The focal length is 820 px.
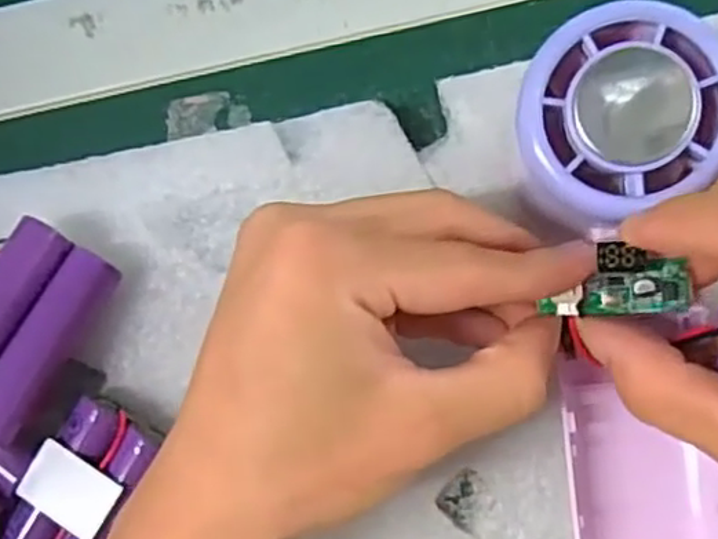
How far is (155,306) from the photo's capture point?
0.913ft

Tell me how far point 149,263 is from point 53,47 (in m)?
0.091

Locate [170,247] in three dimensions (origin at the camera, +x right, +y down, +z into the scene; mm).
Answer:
(-64, -7, 280)

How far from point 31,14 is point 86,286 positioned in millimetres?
108

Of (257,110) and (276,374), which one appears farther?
(257,110)

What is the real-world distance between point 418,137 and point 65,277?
12.6 cm

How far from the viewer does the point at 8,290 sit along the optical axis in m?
0.259

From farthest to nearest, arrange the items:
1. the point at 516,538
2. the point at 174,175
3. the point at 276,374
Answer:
the point at 174,175 → the point at 516,538 → the point at 276,374

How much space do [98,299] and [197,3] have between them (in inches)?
4.41

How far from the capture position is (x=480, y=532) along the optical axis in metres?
0.259

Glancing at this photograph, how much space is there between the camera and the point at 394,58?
0.292 m

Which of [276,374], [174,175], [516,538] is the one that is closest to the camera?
[276,374]

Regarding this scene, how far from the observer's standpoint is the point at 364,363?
0.632 feet

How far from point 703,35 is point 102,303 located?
0.196 metres

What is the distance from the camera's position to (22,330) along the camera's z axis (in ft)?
0.852

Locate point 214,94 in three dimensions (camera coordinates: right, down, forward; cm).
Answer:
(-5.1, -6.1, 29.5)

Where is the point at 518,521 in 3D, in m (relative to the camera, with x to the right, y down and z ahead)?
(0.051, 0.081, 0.258)

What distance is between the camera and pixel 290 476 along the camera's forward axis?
0.198 m

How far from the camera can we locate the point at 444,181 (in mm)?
271

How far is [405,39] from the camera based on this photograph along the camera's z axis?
0.962ft

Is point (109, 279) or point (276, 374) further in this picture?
point (109, 279)

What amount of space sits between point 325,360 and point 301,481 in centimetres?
3.3
